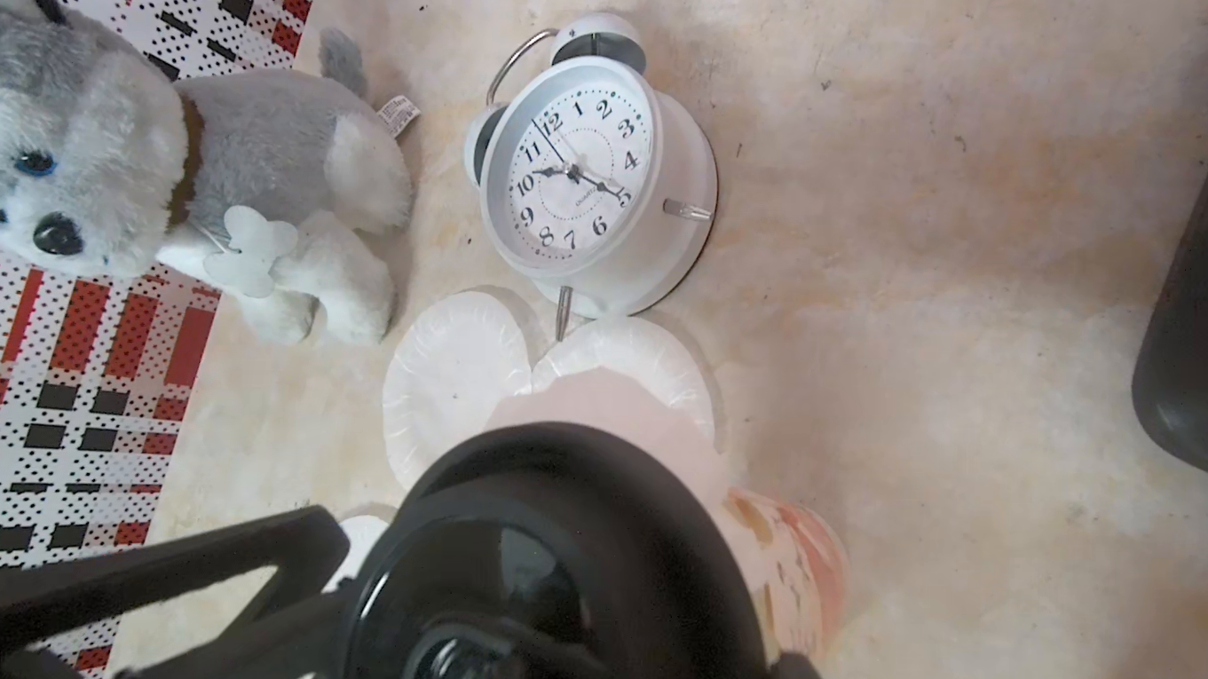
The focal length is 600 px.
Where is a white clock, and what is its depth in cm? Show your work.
Location: (589, 163)
Edges: (491, 238), (684, 109)
Size in the image = √((684 - 491)² + (238 - 109)²) = 232 px
Actual size ≈ 10.9 cm
Distance = focal length × actual size / size in the image = 600 × 10.9 / 232 = 28.2 cm
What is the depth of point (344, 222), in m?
0.383
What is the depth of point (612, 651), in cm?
8.5
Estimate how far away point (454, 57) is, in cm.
40.5
